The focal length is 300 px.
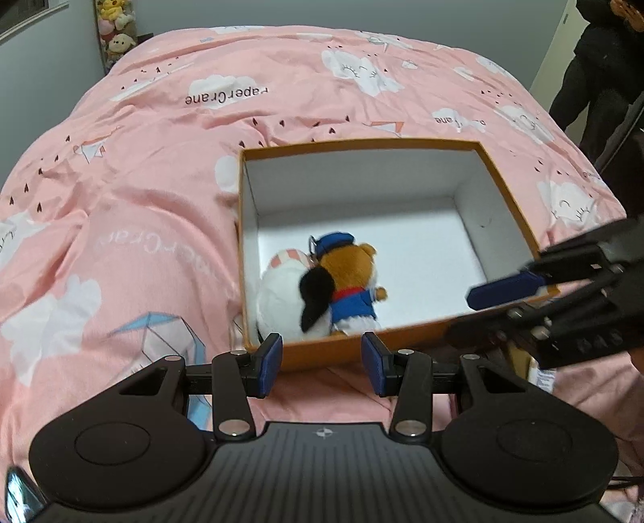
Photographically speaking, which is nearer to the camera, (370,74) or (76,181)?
(76,181)

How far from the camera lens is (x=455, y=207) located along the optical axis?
1.297ft

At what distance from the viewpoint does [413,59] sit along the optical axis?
739mm

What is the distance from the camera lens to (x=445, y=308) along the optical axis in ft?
1.065

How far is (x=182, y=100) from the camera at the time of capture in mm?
448

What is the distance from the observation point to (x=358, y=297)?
275 mm

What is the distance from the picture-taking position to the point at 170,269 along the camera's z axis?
0.755 feet

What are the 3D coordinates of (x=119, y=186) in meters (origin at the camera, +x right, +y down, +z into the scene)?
(-0.230, -0.090, 0.269)

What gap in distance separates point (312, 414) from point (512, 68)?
203.4 cm

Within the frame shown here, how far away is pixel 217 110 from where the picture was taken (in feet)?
1.442

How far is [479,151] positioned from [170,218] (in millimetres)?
361

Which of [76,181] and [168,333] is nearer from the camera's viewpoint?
[168,333]

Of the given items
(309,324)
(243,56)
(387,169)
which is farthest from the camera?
(243,56)

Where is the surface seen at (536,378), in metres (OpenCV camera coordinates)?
(0.239, 0.126, 0.254)

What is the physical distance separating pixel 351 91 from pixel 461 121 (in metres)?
0.260

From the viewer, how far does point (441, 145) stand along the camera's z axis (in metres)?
0.313

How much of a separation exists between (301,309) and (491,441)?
0.207 metres

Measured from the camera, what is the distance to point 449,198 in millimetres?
400

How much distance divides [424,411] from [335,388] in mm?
233

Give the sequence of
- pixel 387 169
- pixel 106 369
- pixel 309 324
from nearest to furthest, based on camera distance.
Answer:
pixel 106 369, pixel 309 324, pixel 387 169

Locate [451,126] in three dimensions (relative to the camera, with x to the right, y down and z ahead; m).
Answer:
(0.275, -0.300, 0.550)

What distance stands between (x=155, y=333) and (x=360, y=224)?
268mm

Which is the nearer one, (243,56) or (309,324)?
(309,324)
